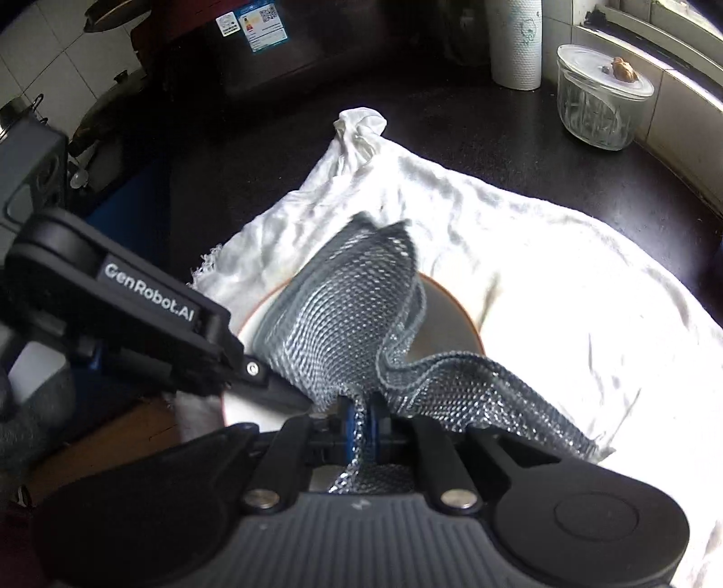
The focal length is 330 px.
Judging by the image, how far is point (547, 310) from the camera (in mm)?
187

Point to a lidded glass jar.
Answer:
(601,104)

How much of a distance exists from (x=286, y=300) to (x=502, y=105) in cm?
34.7

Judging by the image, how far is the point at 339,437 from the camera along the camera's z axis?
3.76 inches

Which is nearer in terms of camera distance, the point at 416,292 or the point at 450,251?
the point at 416,292

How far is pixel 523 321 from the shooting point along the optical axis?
0.618ft

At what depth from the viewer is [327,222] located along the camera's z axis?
0.248 m

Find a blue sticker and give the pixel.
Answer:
(262, 25)

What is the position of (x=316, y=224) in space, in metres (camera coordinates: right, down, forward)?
(-0.034, -0.072, 0.253)

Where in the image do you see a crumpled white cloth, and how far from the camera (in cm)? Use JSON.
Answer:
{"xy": [542, 289], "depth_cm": 19.4}

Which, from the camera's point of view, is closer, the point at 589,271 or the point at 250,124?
the point at 589,271

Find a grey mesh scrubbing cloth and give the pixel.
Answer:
[343, 316]

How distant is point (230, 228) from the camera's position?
11.61 inches

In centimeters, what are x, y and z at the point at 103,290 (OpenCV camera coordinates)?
(-7.5, -0.8, 7.7)

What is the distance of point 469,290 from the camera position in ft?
0.680

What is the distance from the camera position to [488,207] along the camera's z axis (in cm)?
23.3

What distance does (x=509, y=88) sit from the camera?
1.056 ft

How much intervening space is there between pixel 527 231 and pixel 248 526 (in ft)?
0.786

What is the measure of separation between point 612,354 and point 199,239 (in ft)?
1.170

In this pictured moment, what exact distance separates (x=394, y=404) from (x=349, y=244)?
0.064 meters

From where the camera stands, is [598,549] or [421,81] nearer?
[598,549]
